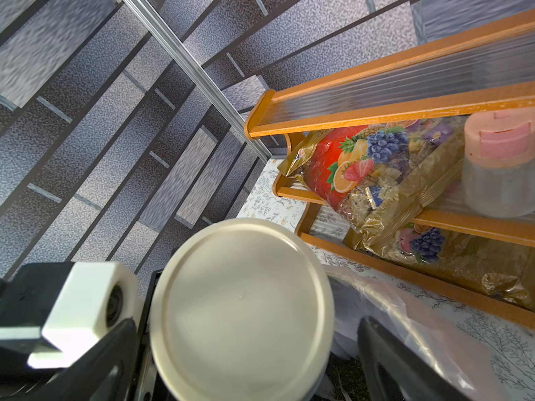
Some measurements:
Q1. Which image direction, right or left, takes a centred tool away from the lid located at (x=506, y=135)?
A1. left

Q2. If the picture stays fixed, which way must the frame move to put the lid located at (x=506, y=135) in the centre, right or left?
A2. right

